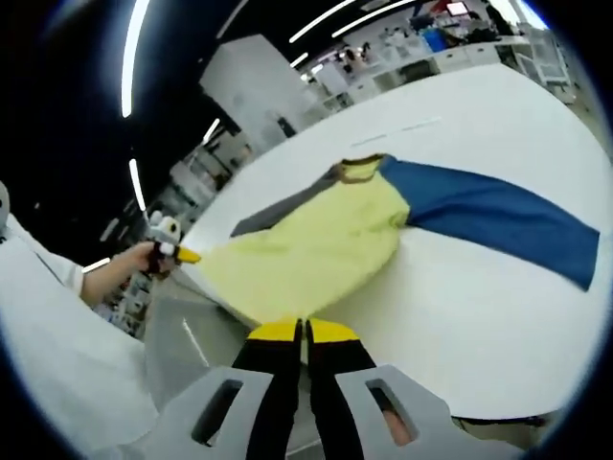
Would you say the point at x=403, y=366 is behind the point at x=382, y=141, depth-wise, from the camera's view? Return a boolean.
=> false
So is the point at x=285, y=109 further from the camera than 100 centimetres, would you say? Return a boolean.
=> true
What's the camera's distance to the point at x=191, y=188, in centimetres? A rough figure will do. Write numbers in words.
=> four hundred eighty-one centimetres
Which one is closer up, the point at x=397, y=218 or the point at x=445, y=206?
=> the point at x=445, y=206
How far is the point at x=266, y=93 from me, looking through this camera, in centimetres? A rough figure will do. Write numbers in words.
=> two hundred sixty-one centimetres
how far is the point at x=266, y=93 from the point at x=191, y=188 in real life
Answer in centimetres. A rough figure will do. Write numbers in words.
=> three hundred forty-four centimetres
What's the 3D distance the point at x=382, y=141 to the point at x=445, y=206, in centimetres? A rough figure will do. Write numbers in words.
=> thirty-four centimetres
